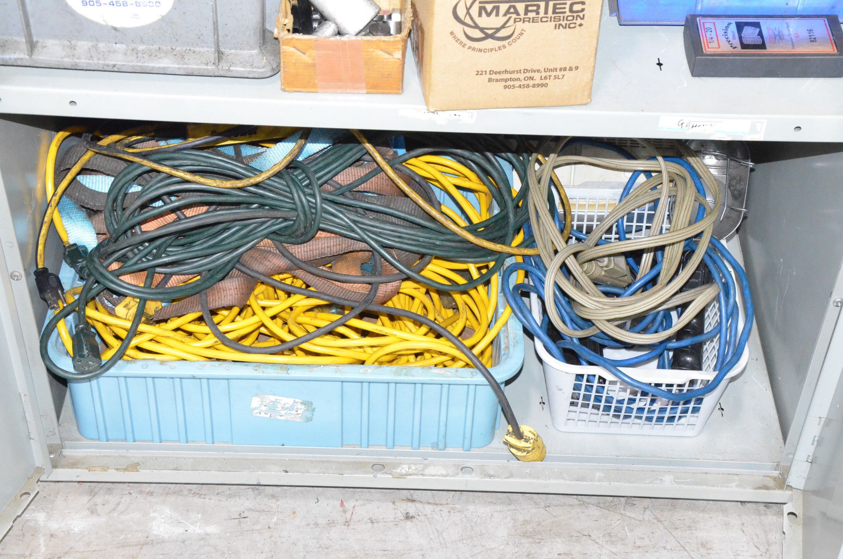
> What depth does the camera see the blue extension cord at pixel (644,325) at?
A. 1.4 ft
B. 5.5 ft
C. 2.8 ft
B.
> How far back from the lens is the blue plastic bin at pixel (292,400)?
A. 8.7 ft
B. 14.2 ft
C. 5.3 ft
C.
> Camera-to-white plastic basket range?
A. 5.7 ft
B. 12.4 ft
A.
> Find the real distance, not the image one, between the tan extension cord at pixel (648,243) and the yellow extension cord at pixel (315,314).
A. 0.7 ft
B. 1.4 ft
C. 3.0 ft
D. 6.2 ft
B.
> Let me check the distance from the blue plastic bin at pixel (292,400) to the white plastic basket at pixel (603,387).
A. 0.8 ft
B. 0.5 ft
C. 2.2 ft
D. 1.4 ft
D.
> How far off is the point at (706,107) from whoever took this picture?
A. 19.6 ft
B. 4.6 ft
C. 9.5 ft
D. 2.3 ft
B.
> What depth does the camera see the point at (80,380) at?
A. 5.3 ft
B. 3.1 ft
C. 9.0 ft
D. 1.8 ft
A.
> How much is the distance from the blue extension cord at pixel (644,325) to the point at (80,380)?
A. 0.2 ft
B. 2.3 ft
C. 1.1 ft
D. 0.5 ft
B.
